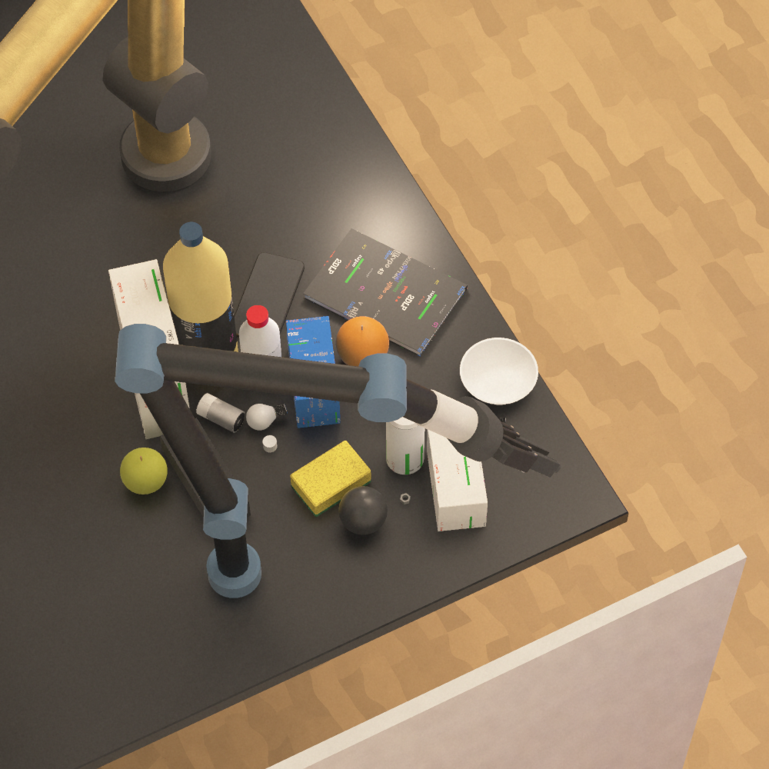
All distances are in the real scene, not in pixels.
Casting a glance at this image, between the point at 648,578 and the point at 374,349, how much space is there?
981 millimetres

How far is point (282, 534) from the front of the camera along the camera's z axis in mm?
2995

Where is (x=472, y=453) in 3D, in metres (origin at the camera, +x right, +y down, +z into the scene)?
(0.104, 0.081, 2.575)

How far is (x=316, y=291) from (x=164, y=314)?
32.4cm

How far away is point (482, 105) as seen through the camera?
4.40 m

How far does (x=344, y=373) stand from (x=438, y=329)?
69.4 cm

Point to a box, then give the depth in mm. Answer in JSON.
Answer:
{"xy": [455, 486], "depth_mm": 2954}

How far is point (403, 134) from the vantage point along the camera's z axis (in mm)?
4360

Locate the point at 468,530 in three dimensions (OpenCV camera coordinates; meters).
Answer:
(0.116, 0.201, 2.998)

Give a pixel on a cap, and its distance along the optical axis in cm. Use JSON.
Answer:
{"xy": [269, 444], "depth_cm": 305.4}

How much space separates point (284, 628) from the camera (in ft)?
9.59

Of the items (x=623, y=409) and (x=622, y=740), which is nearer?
(x=622, y=740)

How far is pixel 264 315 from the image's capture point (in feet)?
9.83

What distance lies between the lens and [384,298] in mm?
3183

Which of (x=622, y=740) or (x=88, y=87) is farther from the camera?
(x=88, y=87)

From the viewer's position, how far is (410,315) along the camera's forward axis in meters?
3.17

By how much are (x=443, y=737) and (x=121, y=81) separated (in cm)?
108.6

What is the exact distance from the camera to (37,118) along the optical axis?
3.38 metres

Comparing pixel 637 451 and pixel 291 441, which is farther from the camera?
pixel 637 451
